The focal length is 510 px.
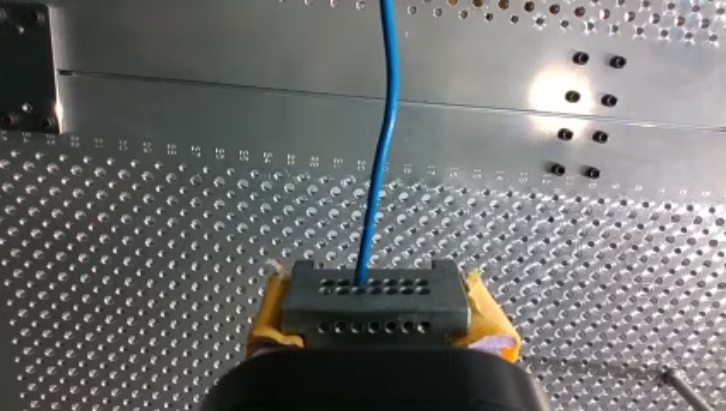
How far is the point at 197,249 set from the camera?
46.4 centimetres

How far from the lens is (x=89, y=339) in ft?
1.611

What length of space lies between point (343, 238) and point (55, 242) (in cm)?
25.5

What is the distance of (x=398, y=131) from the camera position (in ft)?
1.411

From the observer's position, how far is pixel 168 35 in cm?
40.7

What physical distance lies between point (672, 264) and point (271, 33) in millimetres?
403

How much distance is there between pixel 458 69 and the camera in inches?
16.35

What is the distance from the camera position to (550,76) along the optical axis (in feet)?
1.368

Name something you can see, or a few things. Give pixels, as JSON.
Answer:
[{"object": "blue cable", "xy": [387, 129]}]

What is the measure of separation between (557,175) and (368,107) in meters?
0.170

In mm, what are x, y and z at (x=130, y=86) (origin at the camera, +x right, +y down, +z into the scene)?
(-189, -108, 418)

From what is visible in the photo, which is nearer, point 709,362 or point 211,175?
point 211,175

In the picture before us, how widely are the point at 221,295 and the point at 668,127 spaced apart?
414mm

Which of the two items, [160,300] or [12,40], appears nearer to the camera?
[12,40]

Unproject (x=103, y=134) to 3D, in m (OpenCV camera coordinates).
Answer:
(-0.217, -0.071, 0.430)

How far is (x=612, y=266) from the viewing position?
18.45 inches

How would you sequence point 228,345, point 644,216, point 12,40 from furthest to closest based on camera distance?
point 228,345 > point 644,216 > point 12,40

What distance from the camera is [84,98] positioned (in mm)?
421
